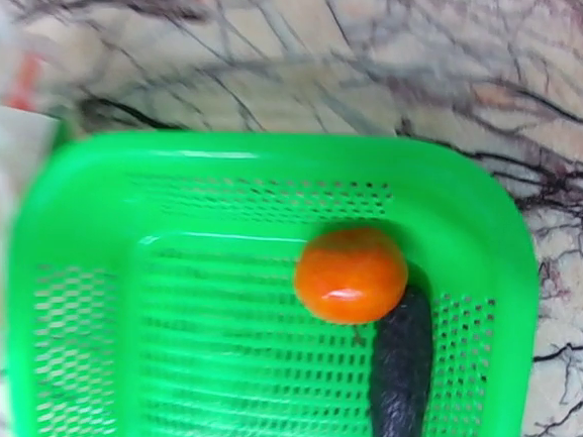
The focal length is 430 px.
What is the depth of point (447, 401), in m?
0.212
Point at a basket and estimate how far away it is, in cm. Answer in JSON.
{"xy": [166, 347], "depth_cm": 26.4}
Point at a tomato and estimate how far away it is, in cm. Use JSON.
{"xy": [351, 275], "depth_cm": 21.6}
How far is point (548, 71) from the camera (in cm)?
25.4
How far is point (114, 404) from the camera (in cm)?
25.2
